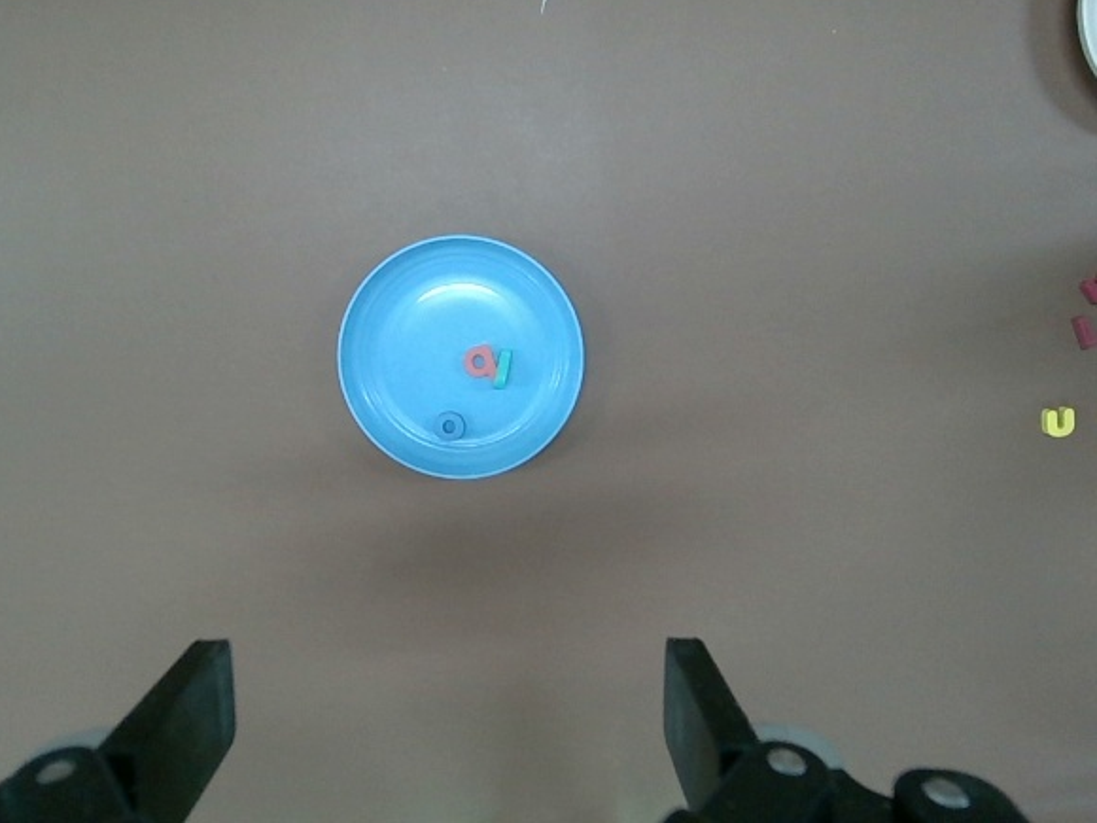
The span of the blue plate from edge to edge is 19.7 centimetres.
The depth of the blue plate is 60.8 centimetres.
